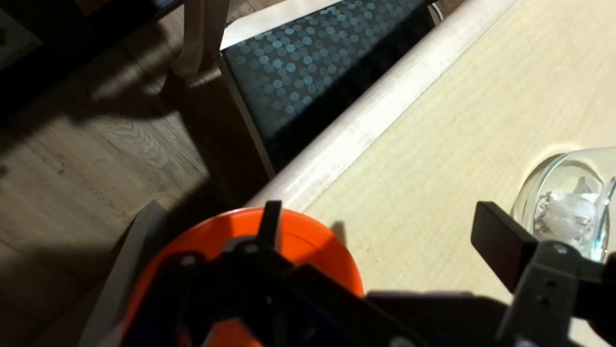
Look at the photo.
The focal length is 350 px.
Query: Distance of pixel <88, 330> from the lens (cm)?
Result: 30.6 centimeters.
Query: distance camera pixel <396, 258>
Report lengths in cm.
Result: 28.1 centimeters.
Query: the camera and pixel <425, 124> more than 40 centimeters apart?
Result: Nope.
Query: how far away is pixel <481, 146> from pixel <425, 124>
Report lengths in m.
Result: 0.063 meters.
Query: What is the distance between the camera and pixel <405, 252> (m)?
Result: 0.284 meters.
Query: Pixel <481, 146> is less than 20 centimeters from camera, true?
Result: Nope.
